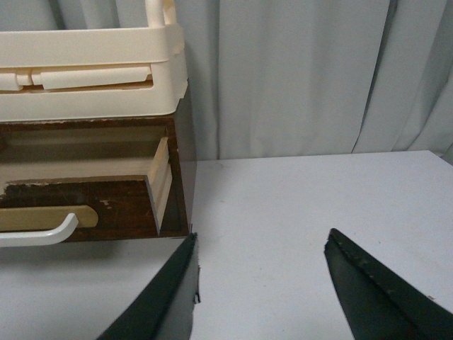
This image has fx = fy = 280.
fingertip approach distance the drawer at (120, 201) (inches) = 5.8
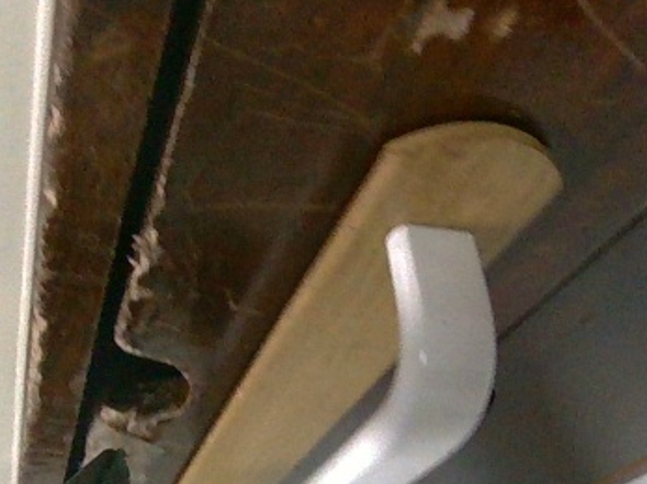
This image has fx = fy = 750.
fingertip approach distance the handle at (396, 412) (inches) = 0.4
